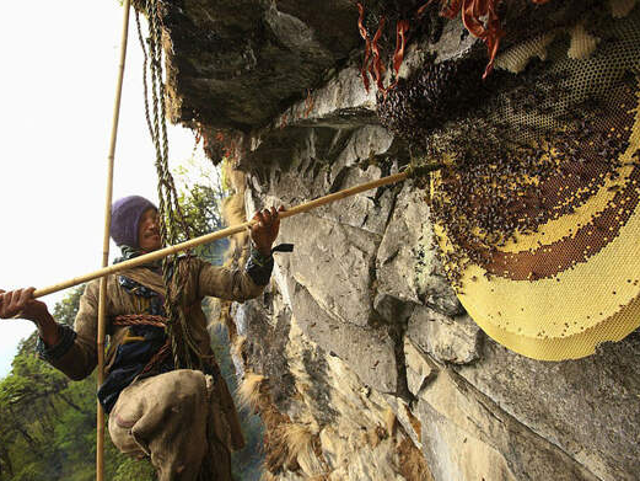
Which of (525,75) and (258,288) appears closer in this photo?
(525,75)

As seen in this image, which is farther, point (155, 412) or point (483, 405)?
point (483, 405)

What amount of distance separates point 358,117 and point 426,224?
1.09m

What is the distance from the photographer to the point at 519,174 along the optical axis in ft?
5.47

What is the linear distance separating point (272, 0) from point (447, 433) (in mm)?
3728

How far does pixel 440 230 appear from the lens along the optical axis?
2.14 meters

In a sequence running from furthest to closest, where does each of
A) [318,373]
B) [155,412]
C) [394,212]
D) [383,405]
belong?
[318,373] → [383,405] → [394,212] → [155,412]

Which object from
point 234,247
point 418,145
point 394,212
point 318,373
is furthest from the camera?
point 234,247

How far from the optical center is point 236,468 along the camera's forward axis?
11.2 m

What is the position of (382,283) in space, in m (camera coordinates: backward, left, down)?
(-3.00, -0.59, 0.41)

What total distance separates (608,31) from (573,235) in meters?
0.82

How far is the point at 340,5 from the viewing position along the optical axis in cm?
211

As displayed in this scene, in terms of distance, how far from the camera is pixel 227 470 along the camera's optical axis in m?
2.53

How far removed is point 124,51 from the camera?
2.52 meters

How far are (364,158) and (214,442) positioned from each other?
2861 millimetres

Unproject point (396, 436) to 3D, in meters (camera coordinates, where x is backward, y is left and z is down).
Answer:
(-4.28, -1.03, 2.66)

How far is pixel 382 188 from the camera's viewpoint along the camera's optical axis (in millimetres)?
3033

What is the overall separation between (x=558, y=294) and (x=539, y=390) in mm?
939

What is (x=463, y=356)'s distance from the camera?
2.46 metres

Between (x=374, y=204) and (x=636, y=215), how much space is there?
2043 millimetres

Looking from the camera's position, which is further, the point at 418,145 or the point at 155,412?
the point at 418,145

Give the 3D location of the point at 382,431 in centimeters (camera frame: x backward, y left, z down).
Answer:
(-454, -90, 276)

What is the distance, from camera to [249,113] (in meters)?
3.65
